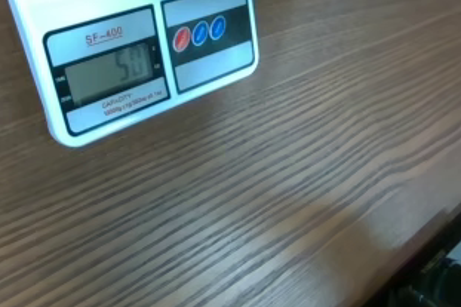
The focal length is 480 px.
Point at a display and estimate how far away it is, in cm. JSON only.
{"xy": [116, 70], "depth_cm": 26.1}
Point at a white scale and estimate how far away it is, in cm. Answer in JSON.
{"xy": [140, 42], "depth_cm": 26.6}
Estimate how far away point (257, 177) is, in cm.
35.4
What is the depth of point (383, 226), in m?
0.458
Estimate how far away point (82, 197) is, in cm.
27.5
